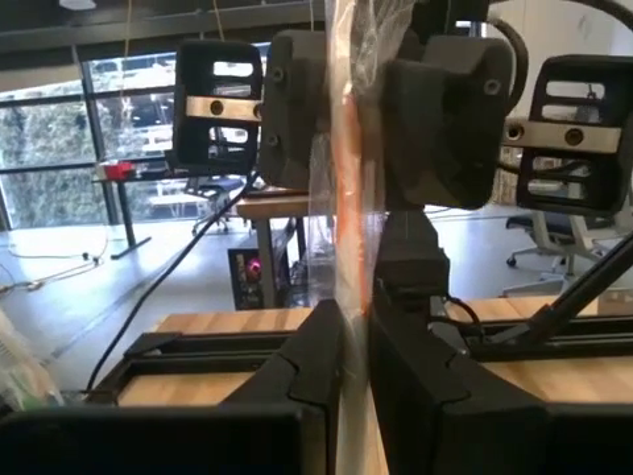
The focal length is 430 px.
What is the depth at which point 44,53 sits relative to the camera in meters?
4.324

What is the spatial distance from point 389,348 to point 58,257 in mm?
4736

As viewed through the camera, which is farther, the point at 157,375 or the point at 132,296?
the point at 132,296

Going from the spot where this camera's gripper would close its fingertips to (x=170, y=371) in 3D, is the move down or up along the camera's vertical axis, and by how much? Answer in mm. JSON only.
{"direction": "down", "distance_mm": 154}

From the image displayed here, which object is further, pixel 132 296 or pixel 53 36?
pixel 53 36

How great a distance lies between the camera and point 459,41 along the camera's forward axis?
15.9 centimetres

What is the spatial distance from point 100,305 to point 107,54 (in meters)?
2.712

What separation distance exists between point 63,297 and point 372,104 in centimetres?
372.7

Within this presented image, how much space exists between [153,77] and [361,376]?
4.833 metres

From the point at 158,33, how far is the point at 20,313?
288.0 centimetres

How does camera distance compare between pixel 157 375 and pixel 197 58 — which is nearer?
pixel 197 58

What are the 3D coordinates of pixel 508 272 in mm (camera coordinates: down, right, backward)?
(237, 1302, -2883)

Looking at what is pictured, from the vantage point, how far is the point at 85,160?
454.5 cm

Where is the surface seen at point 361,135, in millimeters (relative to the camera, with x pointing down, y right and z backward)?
(-28, 13, -118)

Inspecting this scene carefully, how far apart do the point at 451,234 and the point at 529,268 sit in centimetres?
97.9

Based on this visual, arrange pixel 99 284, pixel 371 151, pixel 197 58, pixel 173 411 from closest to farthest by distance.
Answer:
pixel 173 411 → pixel 371 151 → pixel 197 58 → pixel 99 284

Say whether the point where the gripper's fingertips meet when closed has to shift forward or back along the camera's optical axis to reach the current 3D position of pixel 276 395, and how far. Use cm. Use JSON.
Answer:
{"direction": "back", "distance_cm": 5.0}

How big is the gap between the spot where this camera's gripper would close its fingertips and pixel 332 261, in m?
0.015

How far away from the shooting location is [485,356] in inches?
20.36

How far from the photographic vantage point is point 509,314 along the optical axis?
0.614m

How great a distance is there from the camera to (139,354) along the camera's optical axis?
0.574 meters

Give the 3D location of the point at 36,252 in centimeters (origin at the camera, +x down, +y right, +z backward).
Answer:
(15.2, -280.7, -424.4)

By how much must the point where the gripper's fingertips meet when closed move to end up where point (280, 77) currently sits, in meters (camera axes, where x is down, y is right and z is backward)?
(-0.082, -0.024, -0.055)

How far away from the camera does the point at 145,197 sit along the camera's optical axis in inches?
176.60

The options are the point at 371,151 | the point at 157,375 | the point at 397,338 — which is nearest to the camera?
the point at 397,338

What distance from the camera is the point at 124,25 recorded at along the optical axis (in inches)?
165.87

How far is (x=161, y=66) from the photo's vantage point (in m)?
4.293
